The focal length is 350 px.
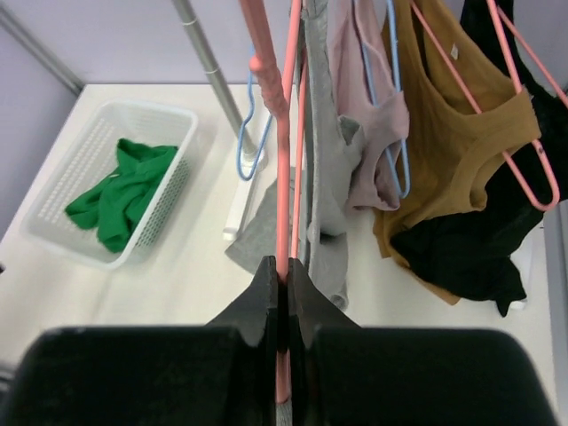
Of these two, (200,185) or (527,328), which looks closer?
(527,328)

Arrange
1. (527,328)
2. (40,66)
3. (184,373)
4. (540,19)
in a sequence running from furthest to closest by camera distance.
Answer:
(40,66), (540,19), (527,328), (184,373)

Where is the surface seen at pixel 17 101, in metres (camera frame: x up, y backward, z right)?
(0.281, -0.839, -0.660)

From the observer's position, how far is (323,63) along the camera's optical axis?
0.689 feet

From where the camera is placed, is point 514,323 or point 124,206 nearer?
point 514,323

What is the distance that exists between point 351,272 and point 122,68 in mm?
771

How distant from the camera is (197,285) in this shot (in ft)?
2.138

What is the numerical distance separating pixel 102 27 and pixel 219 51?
10.59 inches

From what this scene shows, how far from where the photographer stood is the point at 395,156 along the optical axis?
0.372 m

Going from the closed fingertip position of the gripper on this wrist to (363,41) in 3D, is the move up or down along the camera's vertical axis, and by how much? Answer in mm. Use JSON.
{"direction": "up", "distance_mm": 221}

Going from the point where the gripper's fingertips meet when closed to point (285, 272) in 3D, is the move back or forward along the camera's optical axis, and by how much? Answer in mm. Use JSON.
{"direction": "back", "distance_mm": 29}

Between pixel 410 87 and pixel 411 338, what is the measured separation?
0.504m

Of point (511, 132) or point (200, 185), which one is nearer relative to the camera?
point (511, 132)

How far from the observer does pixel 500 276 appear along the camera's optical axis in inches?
20.63

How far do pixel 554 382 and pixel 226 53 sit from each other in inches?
32.93

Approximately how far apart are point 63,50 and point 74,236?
490 millimetres

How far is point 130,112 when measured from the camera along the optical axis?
2.514ft

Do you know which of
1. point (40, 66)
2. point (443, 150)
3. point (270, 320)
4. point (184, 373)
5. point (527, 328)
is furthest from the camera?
point (40, 66)

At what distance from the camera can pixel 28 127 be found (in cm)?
87.3

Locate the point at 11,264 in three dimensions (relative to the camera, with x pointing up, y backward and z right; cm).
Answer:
(-10.4, -75.8, -60.8)

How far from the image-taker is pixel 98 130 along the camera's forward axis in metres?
0.760

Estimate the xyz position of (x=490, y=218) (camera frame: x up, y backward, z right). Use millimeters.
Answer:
(-3, -466, 274)

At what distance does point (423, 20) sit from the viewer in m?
0.397

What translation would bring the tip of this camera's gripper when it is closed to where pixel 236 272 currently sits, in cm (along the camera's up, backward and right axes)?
(-8.5, -49.9, -9.3)

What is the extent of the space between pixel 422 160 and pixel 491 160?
19.5 centimetres

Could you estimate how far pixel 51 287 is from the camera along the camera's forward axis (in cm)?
71.3

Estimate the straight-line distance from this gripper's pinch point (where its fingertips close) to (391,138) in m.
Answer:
0.237
